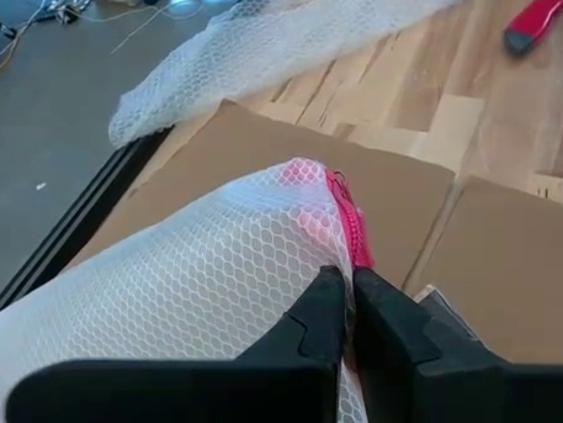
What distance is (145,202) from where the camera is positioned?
387 mm

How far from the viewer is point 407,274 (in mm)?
283

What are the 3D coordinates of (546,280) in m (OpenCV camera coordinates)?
(0.178, 0.046, 0.253)

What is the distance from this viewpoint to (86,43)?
267.5 centimetres

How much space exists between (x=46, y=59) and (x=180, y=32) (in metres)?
0.946

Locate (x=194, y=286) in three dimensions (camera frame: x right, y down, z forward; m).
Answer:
(-0.031, 0.027, 0.144)

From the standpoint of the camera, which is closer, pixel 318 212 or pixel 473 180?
pixel 318 212

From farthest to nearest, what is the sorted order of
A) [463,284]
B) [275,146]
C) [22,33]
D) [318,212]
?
[22,33] > [275,146] > [463,284] > [318,212]

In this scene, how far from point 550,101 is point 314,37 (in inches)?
10.07

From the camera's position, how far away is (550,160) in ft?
0.993

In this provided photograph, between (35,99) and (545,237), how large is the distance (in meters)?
2.813

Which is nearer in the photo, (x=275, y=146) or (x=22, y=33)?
(x=275, y=146)

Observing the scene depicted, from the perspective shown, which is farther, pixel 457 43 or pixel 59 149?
pixel 59 149

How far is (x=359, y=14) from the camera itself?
1.535 ft

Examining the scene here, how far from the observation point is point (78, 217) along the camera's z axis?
39.2 centimetres

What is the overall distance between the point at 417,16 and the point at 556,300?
0.346 m

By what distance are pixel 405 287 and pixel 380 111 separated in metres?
0.184

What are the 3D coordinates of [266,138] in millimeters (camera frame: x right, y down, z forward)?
(-14, -72, 398)

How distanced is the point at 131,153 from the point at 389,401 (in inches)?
15.84

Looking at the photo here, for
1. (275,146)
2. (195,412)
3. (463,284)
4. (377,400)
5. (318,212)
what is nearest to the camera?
(195,412)

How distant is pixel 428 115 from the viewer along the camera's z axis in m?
0.364

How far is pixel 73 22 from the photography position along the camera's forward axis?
2.905 m

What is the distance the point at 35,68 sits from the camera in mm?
2661
